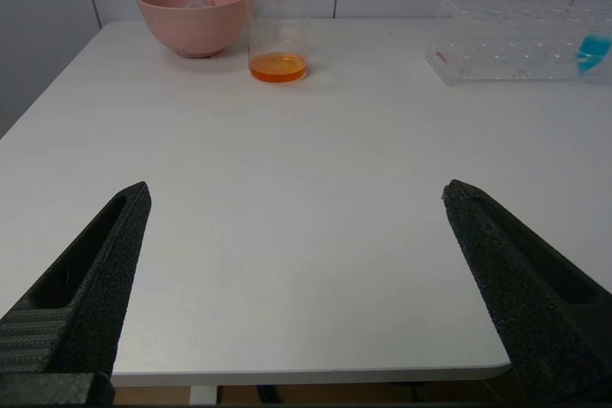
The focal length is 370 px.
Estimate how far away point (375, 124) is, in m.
0.386
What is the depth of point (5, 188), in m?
0.322
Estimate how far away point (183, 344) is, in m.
0.219
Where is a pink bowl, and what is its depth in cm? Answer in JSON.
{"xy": [196, 30], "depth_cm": 45.8}
